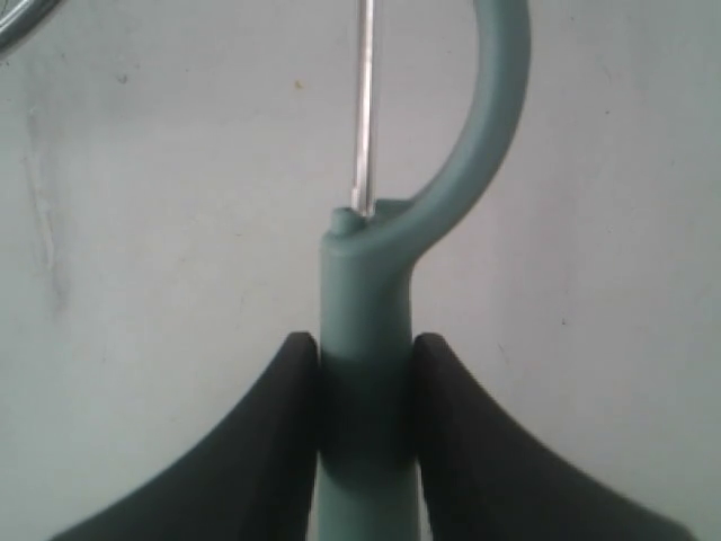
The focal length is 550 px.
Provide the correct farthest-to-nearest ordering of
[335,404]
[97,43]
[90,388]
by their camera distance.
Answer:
[90,388], [97,43], [335,404]

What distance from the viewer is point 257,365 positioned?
22.8 cm

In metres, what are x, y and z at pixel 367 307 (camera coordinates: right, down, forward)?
(0.002, 0.013, 0.114)

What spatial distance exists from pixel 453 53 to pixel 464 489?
0.171 metres

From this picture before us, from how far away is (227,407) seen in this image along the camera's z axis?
0.762 feet

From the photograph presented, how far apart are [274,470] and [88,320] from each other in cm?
18.5

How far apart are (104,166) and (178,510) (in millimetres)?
184

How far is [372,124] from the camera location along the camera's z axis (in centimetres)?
21.0

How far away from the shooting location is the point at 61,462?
0.789 ft

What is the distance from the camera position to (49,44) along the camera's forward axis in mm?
210

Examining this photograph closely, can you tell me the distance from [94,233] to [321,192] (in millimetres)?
92

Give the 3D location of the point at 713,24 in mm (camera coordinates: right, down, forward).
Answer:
(126, -79, 198)

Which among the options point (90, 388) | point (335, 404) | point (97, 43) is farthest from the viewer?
point (90, 388)

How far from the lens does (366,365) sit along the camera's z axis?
0.103 metres

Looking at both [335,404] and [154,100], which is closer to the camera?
[335,404]

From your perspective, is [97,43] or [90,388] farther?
[90,388]

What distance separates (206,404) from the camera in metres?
0.232

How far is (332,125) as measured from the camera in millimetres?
211

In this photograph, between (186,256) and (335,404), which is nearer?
(335,404)

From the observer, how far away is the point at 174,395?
0.763 feet

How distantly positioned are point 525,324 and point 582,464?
65 mm

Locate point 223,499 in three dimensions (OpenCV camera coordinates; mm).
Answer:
(-16, 29, 65)

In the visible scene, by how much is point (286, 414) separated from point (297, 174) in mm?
139
